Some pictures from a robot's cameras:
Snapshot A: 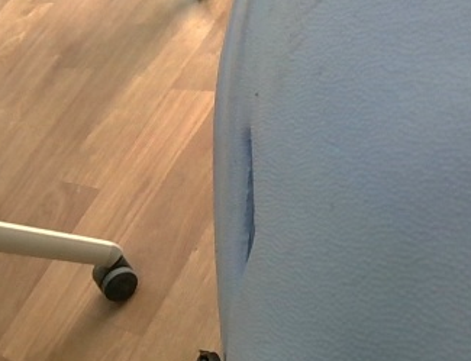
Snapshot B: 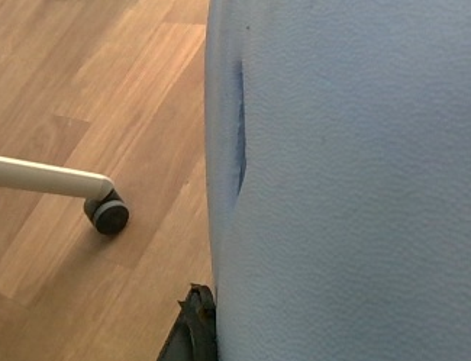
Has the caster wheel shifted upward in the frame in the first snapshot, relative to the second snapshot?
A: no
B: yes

A: no

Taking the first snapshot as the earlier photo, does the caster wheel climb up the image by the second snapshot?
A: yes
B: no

A: yes

